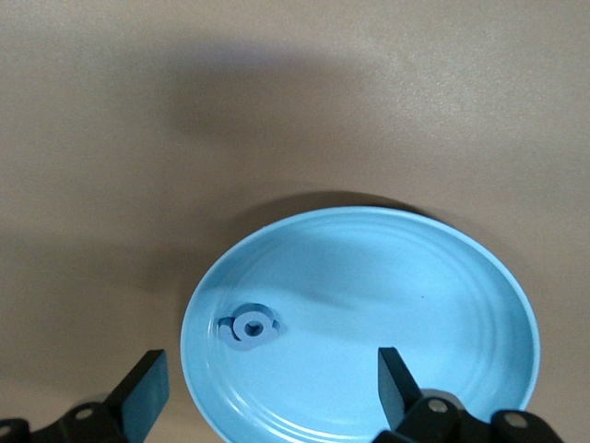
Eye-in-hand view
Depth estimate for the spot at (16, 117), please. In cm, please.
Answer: 18.9 cm
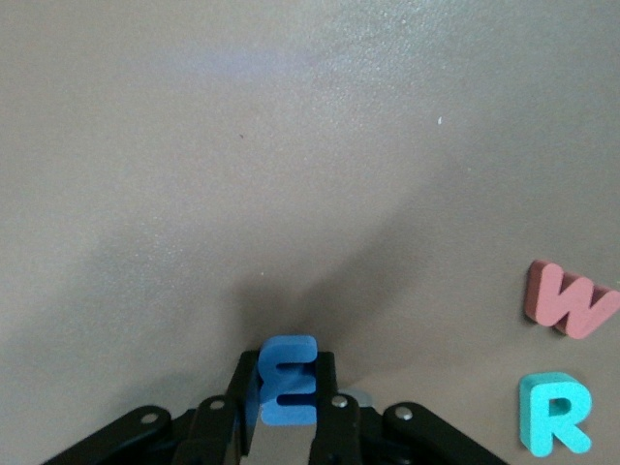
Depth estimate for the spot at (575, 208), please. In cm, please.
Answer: 14.6 cm
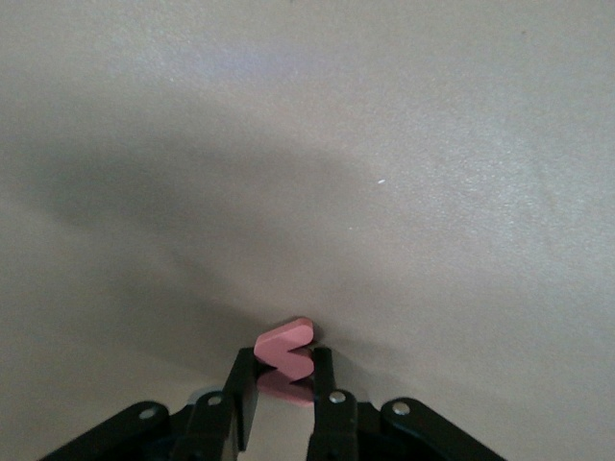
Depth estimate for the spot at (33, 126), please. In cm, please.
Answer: 14.8 cm
